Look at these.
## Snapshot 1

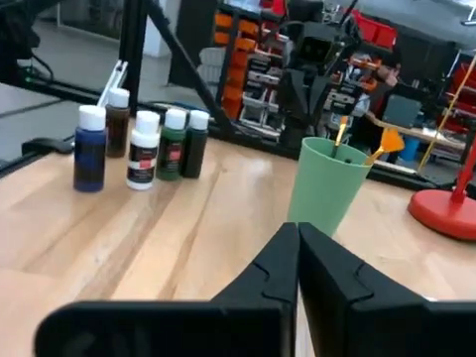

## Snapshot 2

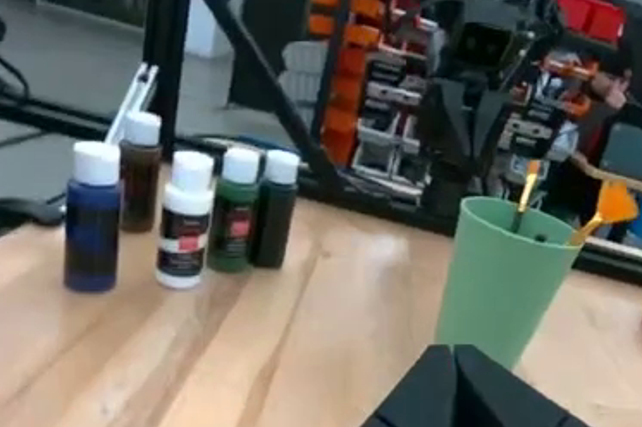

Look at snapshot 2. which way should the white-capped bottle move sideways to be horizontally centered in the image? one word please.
right
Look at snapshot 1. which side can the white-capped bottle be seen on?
left
